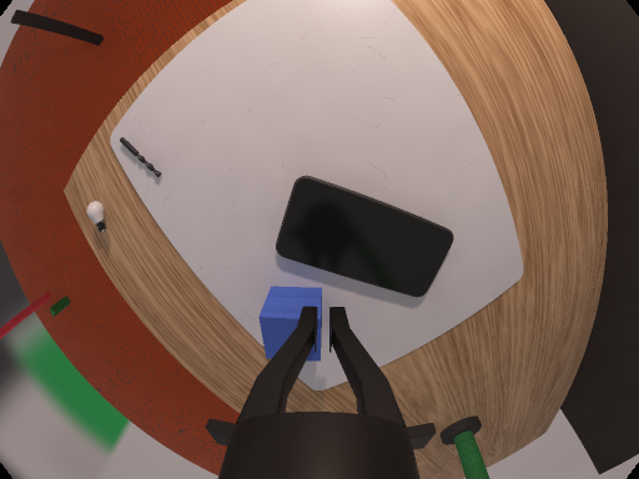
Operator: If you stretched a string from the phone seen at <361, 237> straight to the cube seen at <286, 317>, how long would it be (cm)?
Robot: 8.7
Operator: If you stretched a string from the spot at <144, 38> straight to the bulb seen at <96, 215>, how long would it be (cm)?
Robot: 149.5
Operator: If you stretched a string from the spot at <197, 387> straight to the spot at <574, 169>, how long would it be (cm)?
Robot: 241.6
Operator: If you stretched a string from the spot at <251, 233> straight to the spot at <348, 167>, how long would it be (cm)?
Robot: 10.0
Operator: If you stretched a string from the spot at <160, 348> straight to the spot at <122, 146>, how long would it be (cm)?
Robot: 194.3
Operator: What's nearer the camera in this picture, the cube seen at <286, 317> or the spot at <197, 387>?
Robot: cube seen at <286, 317>
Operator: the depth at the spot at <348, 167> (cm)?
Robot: 18.5
